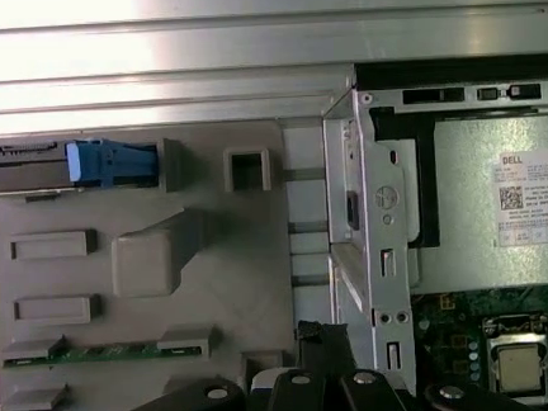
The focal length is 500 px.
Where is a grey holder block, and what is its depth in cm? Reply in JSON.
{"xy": [78, 308], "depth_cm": 35.4}
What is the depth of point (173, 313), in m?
0.37
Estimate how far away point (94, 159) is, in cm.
22.2
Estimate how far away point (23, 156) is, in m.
0.22
